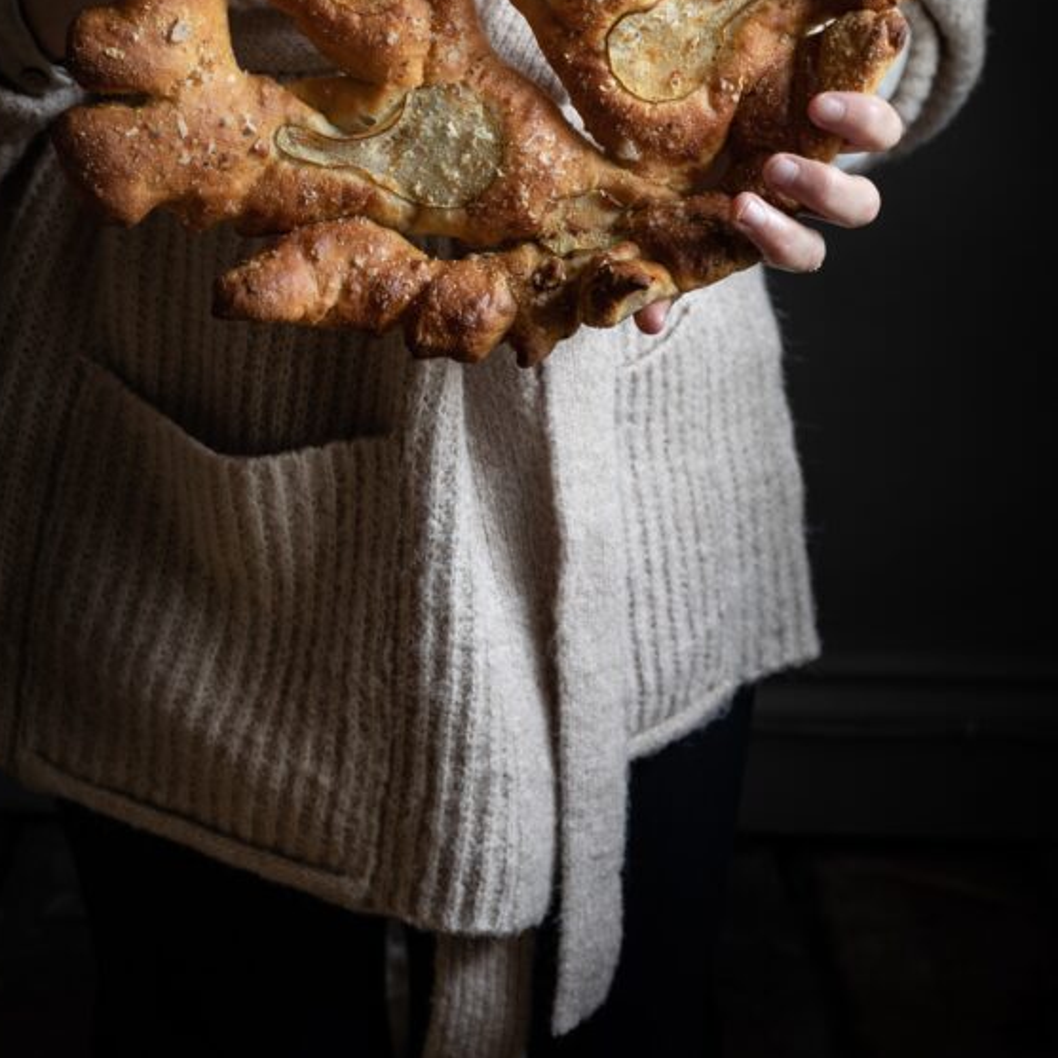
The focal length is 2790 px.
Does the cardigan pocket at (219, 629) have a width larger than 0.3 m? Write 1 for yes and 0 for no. 0
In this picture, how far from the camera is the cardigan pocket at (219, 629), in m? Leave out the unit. 1.220
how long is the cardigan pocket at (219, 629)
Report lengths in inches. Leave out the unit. 10.1
